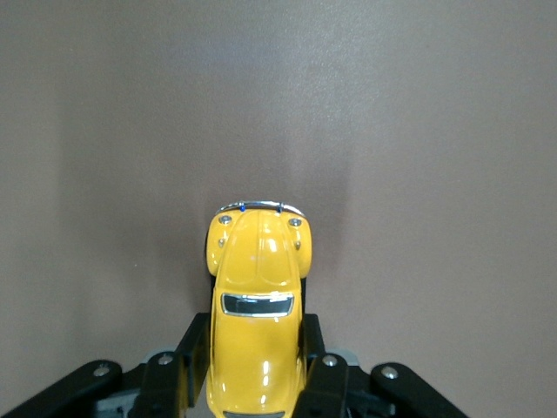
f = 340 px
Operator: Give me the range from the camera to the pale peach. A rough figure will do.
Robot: Not in this picture.
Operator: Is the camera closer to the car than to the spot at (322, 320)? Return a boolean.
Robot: True
